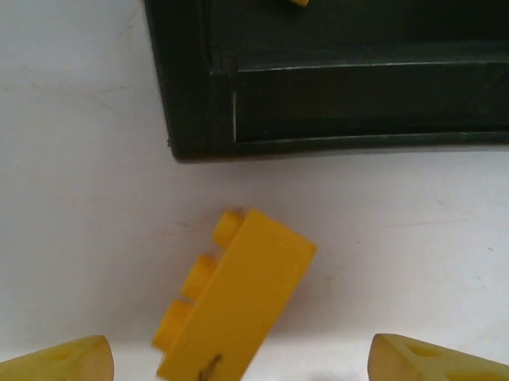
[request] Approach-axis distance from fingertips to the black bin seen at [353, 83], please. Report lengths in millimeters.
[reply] Along the gripper's pointing direction, the black bin seen at [353, 83] lies ahead of the fingertips by 13 millimeters.
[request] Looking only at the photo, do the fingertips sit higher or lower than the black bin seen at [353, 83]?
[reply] The fingertips are lower in the photo.
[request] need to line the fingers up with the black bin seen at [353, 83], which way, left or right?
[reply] With the gripper as reference, the black bin seen at [353, 83] sits to the right.
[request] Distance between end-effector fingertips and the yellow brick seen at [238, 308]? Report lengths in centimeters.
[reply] From the end effector fingertips to the yellow brick seen at [238, 308] it is 1.5 centimeters.
